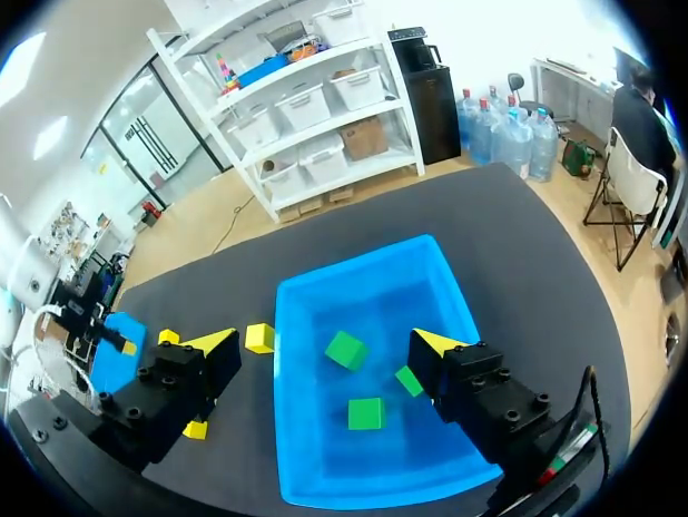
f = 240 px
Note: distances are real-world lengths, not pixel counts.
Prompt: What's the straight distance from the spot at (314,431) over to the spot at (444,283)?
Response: 196 mm

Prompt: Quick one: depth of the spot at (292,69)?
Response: 928 mm

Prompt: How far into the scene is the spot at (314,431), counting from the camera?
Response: 193 mm

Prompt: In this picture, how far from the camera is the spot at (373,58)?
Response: 1216 mm

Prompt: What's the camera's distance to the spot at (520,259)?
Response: 231 mm

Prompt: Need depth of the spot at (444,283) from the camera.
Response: 198 mm

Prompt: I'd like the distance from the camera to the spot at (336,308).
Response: 281 mm

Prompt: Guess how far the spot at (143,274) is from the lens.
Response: 2303 mm

